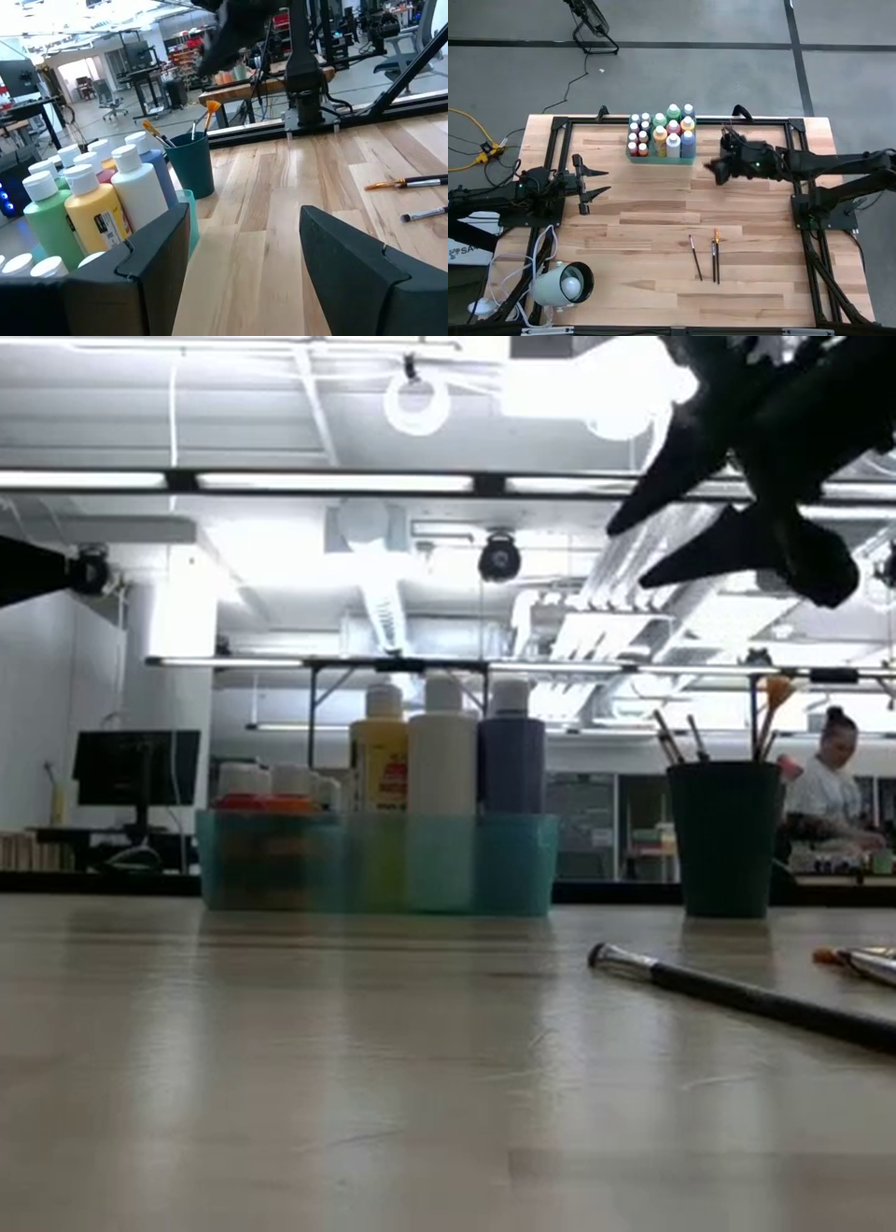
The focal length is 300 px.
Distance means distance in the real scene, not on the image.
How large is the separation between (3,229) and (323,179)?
298.2 centimetres

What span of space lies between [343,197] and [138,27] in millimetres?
4568

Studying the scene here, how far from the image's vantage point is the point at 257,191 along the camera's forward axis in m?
0.46

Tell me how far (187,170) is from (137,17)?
14.649 ft

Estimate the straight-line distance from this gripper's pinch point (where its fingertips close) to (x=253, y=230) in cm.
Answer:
27.3

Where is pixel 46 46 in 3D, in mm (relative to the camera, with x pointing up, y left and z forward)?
(1622, 2368, 3981)

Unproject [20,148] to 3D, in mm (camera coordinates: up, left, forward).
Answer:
(195, 2080, 3053)

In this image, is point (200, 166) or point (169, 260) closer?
point (169, 260)

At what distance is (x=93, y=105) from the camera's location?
13.996 ft

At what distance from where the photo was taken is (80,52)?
411.9 centimetres

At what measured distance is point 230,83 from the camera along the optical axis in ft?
4.42

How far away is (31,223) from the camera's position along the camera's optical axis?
288 millimetres

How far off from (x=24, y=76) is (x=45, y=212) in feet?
11.22

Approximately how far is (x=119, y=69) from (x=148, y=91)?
50.2 cm

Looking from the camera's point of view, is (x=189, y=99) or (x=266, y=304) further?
(x=189, y=99)

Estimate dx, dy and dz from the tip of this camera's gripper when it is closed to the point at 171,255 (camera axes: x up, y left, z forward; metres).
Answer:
(-0.002, 0.023, -0.033)

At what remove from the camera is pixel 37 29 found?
3861 mm

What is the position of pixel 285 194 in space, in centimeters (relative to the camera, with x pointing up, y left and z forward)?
(-3.8, -8.7, 43.2)

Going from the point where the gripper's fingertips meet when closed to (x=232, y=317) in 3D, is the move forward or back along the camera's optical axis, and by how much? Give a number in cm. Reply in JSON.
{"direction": "forward", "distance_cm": 15.8}

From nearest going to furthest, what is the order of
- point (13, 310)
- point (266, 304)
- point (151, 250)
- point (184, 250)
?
point (13, 310) → point (151, 250) → point (184, 250) → point (266, 304)

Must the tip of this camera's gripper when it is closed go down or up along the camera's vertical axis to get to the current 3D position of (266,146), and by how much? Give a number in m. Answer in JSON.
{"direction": "up", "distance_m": 0.064}

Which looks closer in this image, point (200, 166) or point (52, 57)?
point (200, 166)

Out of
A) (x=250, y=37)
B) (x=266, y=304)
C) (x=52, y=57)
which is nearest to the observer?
(x=266, y=304)

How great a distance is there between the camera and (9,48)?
3.70 metres

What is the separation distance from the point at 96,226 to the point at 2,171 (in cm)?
331.4

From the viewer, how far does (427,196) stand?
354 millimetres

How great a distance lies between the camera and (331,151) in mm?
522
